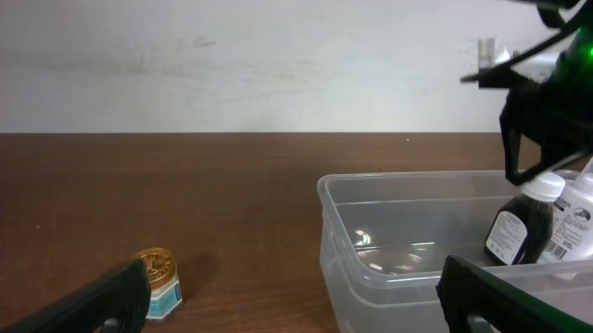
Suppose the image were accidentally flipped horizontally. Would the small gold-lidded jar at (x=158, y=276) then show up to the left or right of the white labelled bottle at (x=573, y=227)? right
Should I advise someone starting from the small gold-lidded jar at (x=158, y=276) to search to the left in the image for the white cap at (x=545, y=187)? no
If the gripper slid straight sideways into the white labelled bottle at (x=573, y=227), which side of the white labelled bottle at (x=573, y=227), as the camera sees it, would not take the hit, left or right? right
